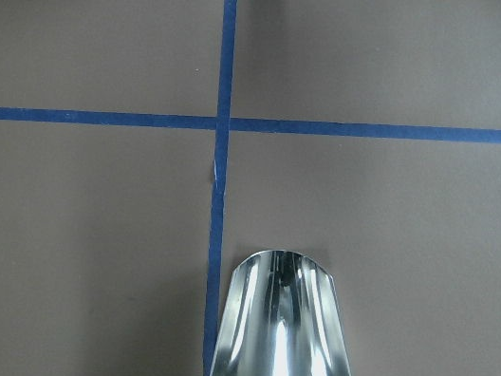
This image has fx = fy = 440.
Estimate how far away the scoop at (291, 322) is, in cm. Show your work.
Physical size ~ 8.4 cm
Opposite edges: (221, 322), (340, 322)
Apparent size = 340 - 221 = 119 px
Distance from the camera = focal length * physical size / apparent size = 440 * 8.4 / 119 = 31.1 cm
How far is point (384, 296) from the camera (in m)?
0.33
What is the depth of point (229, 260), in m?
0.33
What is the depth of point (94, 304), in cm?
33.8
